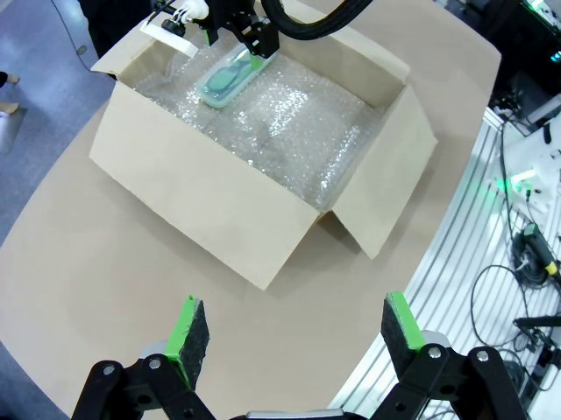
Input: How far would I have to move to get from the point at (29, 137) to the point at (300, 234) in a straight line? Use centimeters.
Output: About 175.7 cm.
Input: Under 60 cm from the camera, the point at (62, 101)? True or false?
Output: False.
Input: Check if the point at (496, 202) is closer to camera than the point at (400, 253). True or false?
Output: False.
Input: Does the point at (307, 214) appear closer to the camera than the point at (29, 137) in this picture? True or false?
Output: True.
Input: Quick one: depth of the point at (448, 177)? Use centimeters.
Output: About 51.7 cm.
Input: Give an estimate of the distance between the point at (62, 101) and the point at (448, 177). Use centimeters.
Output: About 182.9 cm.
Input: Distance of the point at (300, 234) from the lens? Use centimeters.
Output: About 38.0 cm.
